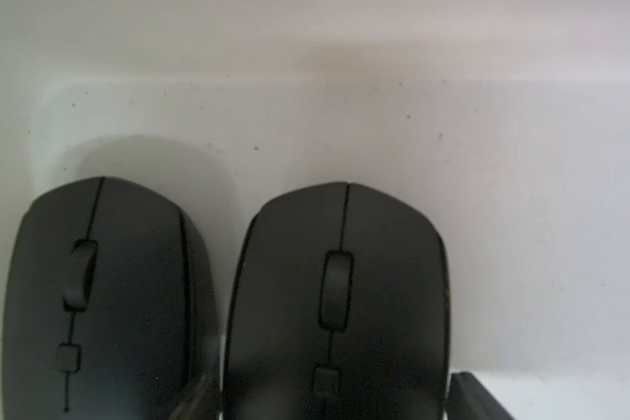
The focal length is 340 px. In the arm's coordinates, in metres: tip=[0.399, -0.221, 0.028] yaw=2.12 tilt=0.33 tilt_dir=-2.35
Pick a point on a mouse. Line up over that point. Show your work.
Mouse: at (336, 333)
Spot straight below the gripper: (336, 389)
Offset right in the image ≈ 0.001 m
Offset up in the image ≈ 0.022 m
Image right, in the arm's axes = (cos(yaw), sin(yaw)) = (cos(2.12), sin(2.12)) = (-0.522, 0.853)
Image up, in the arm's axes = (-sin(yaw), cos(yaw)) = (-0.853, -0.522)
Move = offset right · image right + offset up · image up = 0.001 · (-0.522, 0.853) + 0.022 · (-0.853, -0.522) = (-0.019, -0.011) m
New position = tip + move = (0.399, -0.221) + (-0.019, -0.011) = (0.380, -0.232) m
Distance to move = √((-0.019)² + (-0.011)²) = 0.022 m
Already lined up (within 0.02 m)? 0.022 ≥ 0.02, so no
